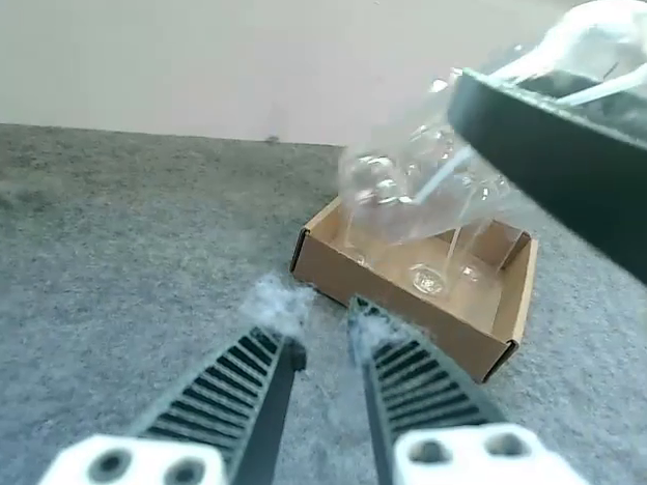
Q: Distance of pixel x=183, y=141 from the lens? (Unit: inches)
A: 17.9in
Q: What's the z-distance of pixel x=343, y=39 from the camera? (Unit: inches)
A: 18.3in
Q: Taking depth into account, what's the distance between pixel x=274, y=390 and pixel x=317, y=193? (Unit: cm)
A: 35.7cm
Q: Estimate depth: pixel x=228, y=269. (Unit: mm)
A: 326mm
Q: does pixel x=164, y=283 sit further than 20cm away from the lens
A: Yep
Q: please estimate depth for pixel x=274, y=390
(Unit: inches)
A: 4.1in
